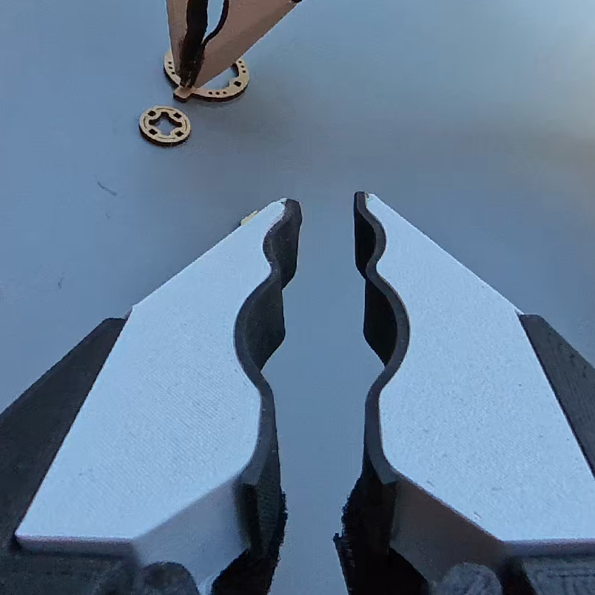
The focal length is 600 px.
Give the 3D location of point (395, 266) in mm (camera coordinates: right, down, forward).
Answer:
(18, -6, 106)

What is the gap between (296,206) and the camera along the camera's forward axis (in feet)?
0.45

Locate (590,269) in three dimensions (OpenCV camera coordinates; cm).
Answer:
(14.7, -1.5, 28.7)

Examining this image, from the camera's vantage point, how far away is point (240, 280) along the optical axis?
10.5 cm

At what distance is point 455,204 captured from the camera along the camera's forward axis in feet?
0.94

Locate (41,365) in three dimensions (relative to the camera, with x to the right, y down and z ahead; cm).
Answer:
(-8.2, 2.1, 20.1)

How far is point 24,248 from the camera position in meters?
0.22

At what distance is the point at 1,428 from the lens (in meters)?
0.08

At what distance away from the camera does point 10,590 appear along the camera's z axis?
0.06m

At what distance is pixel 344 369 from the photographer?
8.94 inches

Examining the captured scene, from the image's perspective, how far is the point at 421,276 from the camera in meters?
0.10

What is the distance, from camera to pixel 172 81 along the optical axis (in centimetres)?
27.7
